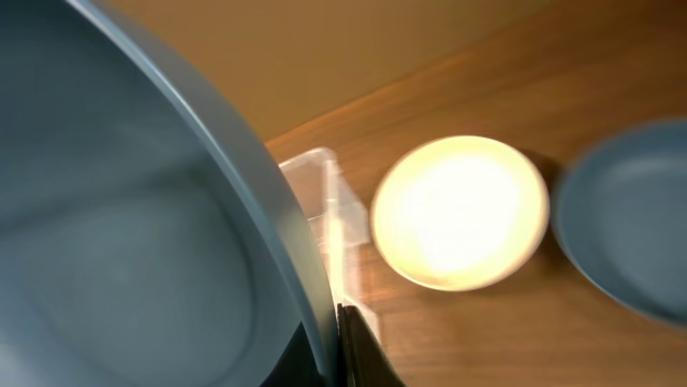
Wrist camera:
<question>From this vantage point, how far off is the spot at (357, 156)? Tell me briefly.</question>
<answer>Looks like 59.8 centimeters.</answer>
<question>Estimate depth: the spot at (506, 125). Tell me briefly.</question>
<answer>48.4 centimeters or so.</answer>
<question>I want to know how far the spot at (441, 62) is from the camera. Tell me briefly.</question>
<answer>Looks like 60.0 centimeters.</answer>
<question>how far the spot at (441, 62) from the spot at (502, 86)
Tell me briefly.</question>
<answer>Straight line: 12.6 centimeters.</answer>
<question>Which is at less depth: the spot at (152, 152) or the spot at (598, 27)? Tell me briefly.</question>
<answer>Should be the spot at (152, 152).</answer>
